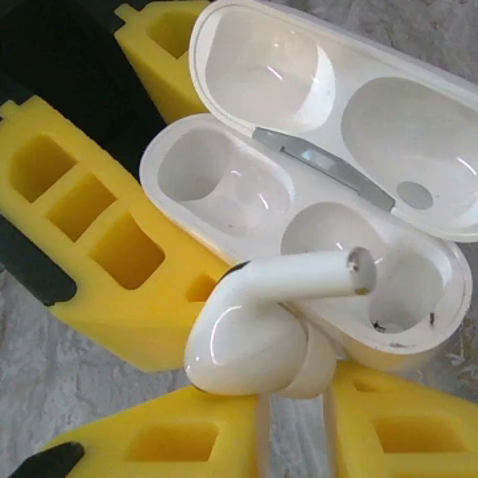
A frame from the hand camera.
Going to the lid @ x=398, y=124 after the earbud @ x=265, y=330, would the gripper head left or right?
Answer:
right
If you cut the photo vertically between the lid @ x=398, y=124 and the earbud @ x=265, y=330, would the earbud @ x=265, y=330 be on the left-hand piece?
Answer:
yes
